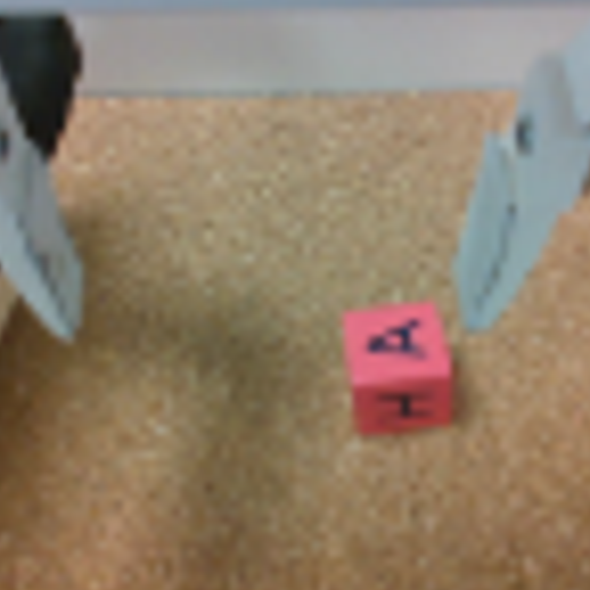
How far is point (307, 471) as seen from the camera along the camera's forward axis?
0.32 metres

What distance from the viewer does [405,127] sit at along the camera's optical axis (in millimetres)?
428

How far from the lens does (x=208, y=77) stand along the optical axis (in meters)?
0.46

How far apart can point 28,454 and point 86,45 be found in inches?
8.87

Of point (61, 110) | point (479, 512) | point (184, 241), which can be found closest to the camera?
point (61, 110)

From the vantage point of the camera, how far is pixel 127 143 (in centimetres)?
44.7

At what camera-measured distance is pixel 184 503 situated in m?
0.32

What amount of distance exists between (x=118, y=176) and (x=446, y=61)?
17.3 cm

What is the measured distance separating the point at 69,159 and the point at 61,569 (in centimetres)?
21.8

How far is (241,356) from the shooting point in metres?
0.36

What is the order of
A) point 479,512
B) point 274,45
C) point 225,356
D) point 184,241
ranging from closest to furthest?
1. point 479,512
2. point 225,356
3. point 184,241
4. point 274,45

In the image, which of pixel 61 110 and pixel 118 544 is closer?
pixel 61 110

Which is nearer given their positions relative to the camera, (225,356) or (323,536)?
(323,536)

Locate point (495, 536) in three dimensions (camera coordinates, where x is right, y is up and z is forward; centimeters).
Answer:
(6.8, -8.3, 29.7)

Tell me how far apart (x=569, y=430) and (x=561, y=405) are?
11 mm

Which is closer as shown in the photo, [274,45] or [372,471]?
[372,471]

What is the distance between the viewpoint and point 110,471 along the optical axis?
0.33m

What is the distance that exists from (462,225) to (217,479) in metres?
0.16

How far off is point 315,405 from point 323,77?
0.19 m

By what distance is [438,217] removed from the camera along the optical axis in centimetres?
38.9

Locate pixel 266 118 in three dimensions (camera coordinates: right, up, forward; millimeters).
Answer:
(-15, 91, 446)

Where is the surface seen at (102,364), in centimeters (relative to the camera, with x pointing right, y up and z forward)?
(-8.1, -2.9, 36.2)

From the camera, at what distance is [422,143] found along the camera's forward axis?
420mm
